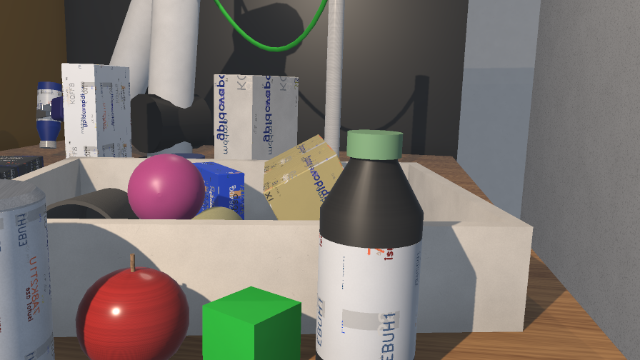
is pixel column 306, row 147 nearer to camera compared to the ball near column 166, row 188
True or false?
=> false
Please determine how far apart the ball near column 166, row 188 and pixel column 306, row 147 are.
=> 16.3 centimeters
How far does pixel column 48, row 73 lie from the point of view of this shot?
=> 135.0 centimeters
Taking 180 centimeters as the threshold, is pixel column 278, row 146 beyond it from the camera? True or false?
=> false
